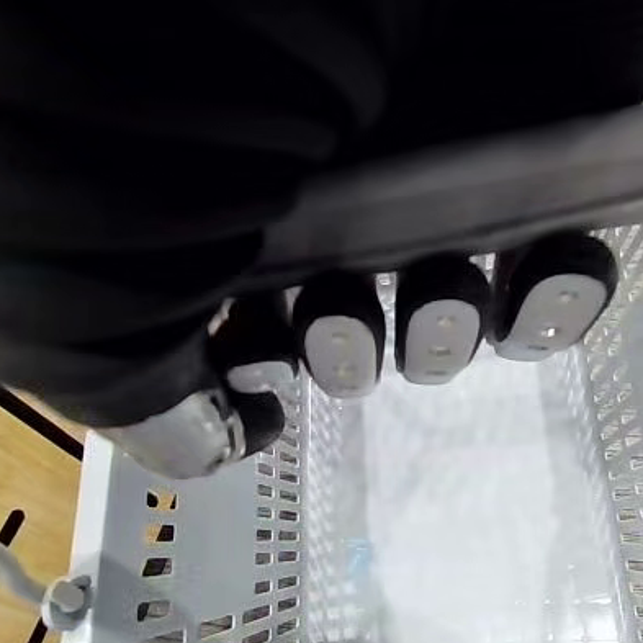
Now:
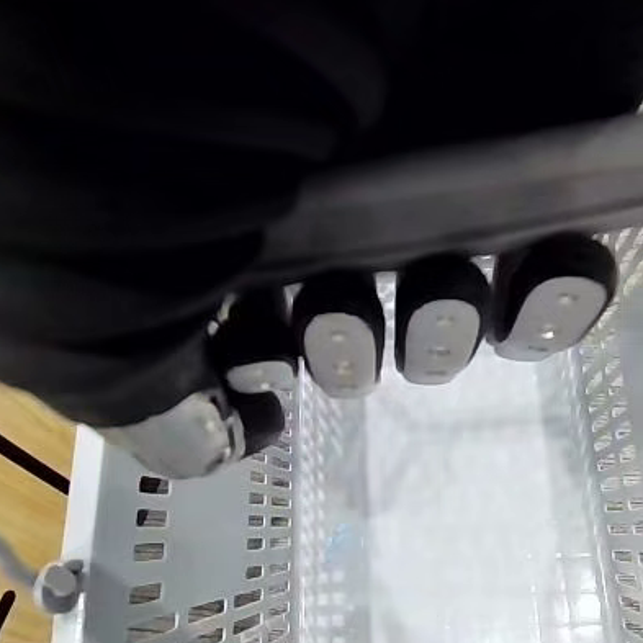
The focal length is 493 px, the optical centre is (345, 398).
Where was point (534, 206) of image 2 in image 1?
on the gripper
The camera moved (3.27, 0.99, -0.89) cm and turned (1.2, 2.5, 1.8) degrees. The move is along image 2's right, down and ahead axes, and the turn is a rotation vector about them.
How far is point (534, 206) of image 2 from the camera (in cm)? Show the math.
Same point in image 1: it moves with the camera, so can't triangulate
Estimated depth ≈ 6.3 cm
